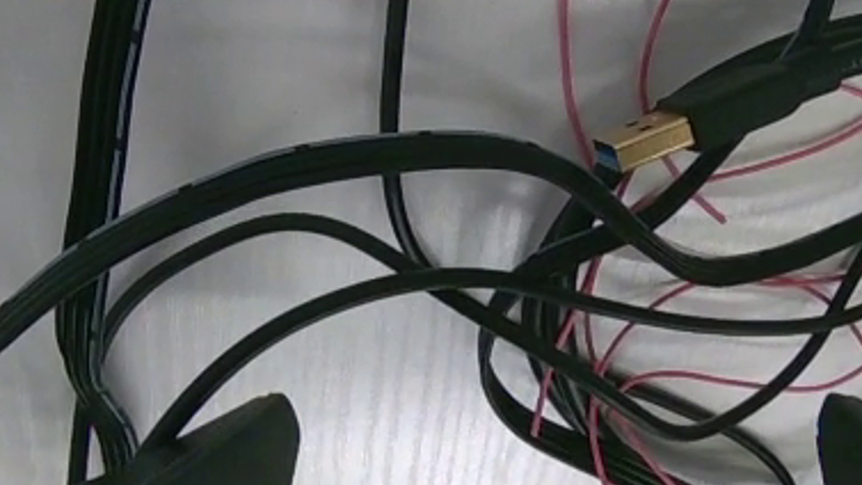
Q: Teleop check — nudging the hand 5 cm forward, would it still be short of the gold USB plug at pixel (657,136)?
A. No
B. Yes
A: A
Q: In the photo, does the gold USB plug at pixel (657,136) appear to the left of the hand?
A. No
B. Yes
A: A
